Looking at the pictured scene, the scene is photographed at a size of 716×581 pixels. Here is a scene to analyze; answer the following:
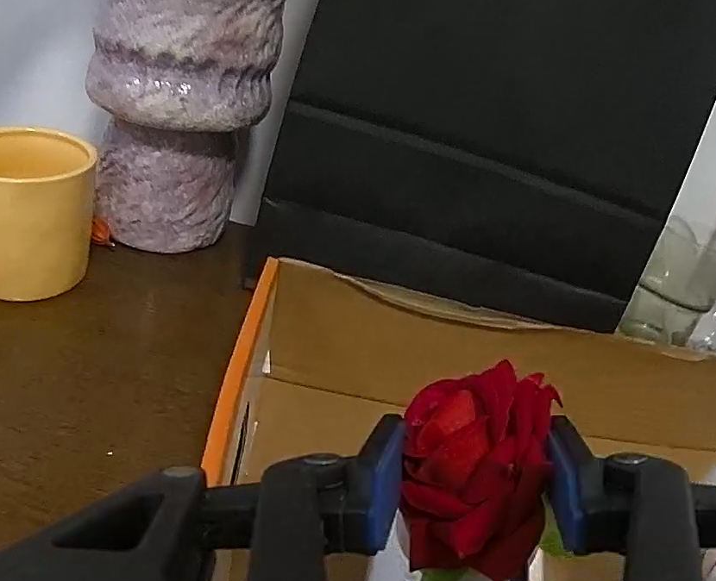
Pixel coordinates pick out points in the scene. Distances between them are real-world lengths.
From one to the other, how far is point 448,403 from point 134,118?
324 millimetres

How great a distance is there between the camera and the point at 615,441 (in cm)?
37.1

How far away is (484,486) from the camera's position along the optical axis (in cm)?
12.7

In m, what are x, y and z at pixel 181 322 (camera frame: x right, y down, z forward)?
(-0.108, 0.020, 0.383)

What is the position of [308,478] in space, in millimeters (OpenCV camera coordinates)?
(-8, 29, 96)

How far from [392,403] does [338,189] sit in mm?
140

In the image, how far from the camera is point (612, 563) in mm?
278

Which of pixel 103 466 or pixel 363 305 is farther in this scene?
pixel 363 305

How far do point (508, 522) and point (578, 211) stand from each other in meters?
0.304

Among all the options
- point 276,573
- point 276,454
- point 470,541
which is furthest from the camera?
point 276,454

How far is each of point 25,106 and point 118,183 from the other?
0.192 metres

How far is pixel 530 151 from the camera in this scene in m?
0.385

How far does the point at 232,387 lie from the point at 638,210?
288mm

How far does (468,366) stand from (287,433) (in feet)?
0.345

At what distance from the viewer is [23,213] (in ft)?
1.072

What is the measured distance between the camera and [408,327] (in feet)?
1.107

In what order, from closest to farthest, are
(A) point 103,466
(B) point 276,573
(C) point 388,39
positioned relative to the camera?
1. (B) point 276,573
2. (A) point 103,466
3. (C) point 388,39

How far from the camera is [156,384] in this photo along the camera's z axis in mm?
327

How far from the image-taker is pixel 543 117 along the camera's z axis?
1.232 feet

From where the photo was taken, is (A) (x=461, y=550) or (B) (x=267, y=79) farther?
(B) (x=267, y=79)

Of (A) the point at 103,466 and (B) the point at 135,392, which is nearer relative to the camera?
(A) the point at 103,466

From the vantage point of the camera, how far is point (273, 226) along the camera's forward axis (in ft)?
1.367

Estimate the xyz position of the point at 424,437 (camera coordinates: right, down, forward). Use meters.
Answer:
(0.014, 0.031, 0.135)
